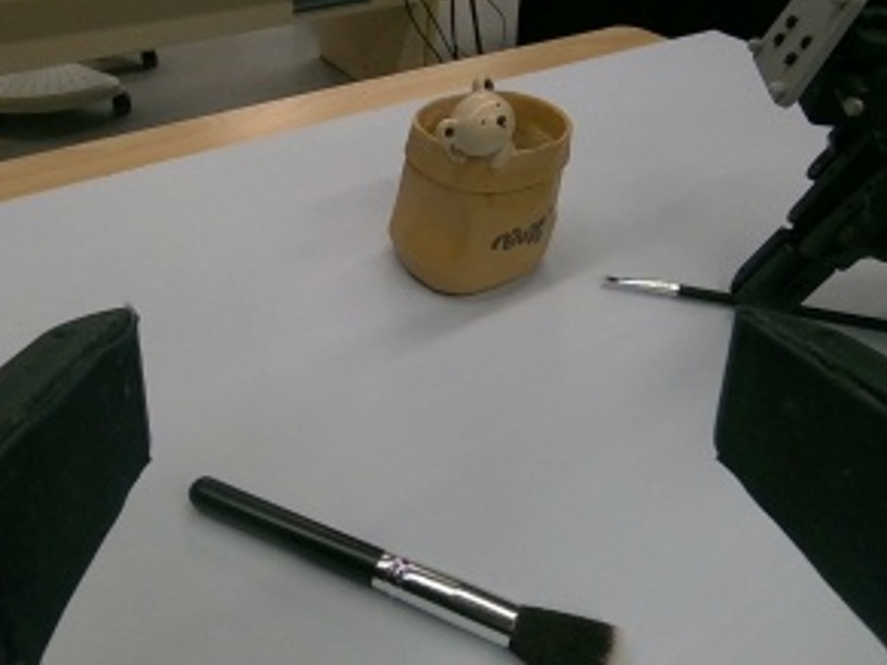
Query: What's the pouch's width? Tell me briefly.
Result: I'd say 3.0 inches.
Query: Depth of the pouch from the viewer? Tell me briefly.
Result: Depth: 11.6 inches.
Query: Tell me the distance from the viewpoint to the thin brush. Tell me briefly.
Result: It's roughly 13.1 inches from the lens.
